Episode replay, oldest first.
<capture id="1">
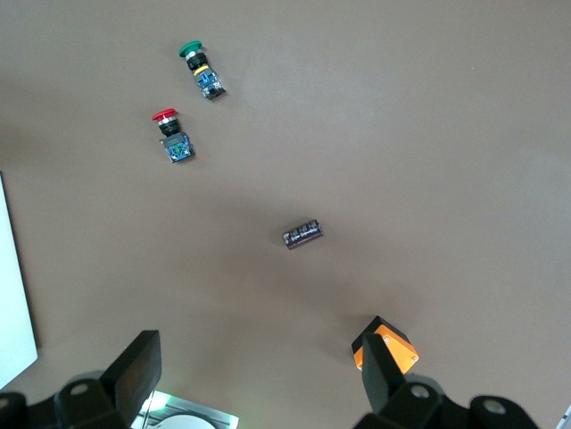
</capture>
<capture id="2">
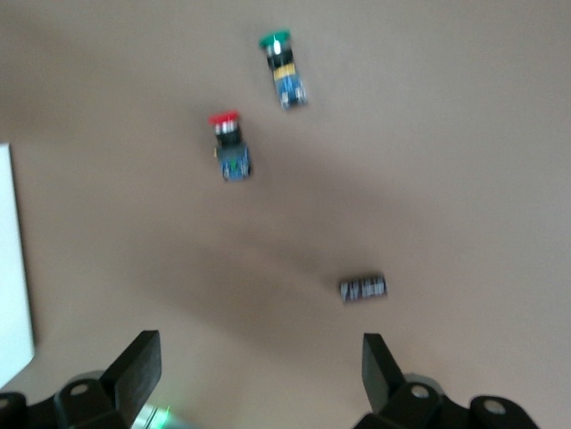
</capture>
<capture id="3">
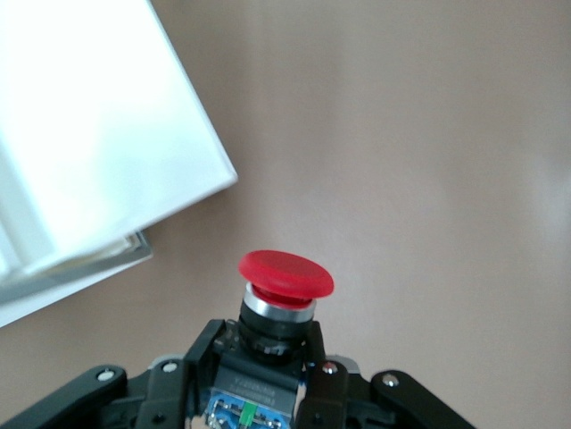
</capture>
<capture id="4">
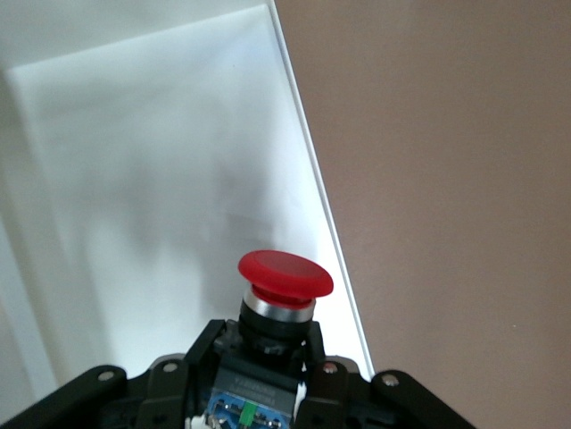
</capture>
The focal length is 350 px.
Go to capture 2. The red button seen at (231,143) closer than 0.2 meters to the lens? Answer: no
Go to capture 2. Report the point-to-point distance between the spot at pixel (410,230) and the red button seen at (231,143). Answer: 0.258 meters
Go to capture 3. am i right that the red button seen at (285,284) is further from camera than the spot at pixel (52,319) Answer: no
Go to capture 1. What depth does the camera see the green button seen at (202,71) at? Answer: 0.504 meters
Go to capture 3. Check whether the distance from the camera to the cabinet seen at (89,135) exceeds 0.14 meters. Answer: yes
